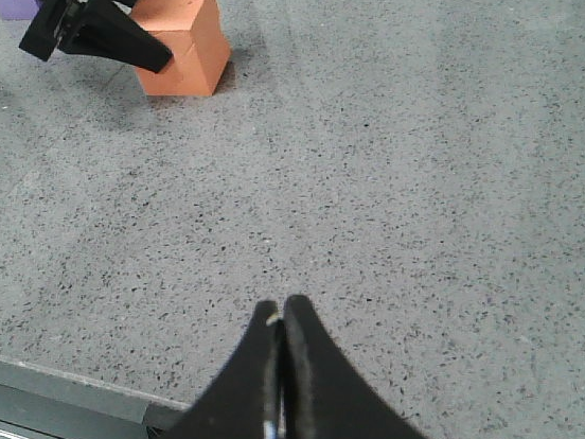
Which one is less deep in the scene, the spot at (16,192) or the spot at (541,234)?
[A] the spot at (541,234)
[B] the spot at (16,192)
[A] the spot at (541,234)

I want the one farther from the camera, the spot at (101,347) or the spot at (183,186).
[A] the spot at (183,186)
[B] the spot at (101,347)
[A] the spot at (183,186)

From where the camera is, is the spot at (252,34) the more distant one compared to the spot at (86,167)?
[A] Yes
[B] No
[A] Yes

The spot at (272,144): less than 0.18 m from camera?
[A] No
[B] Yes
[A] No

